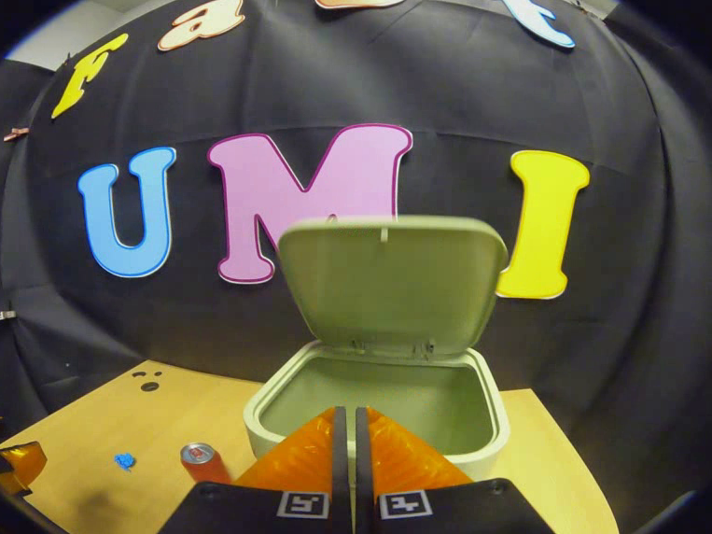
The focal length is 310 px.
1. Which is farther from the spot the photo was taken from, the spot at pixel (174, 267) or the spot at pixel (217, 94)?
spot at pixel (174, 267)
2. Give me the range from the camera to the spot at pixel (210, 114). Use m. Number only.
0.440
3. Depth reading at the spot at pixel (597, 302)? Use m. Number only.
0.466
4. What is the Euclidean distance between the spot at pixel (210, 114) and the spot at pixel (217, 94)? Use m. Number only.
0.048
5. How far apart are the spot at pixel (152, 391) and the spot at pixel (466, 457) in real space, point to point? Use m. Number only.
0.814
